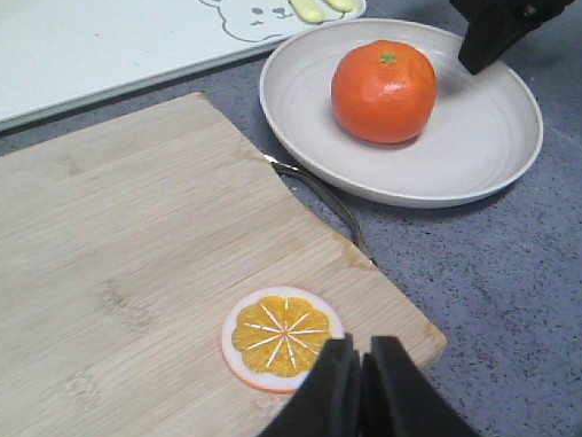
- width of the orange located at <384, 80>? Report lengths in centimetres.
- ~7.4 cm
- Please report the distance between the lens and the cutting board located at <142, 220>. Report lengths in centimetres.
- ~30.7 cm
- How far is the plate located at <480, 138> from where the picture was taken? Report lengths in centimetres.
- ~41.5 cm
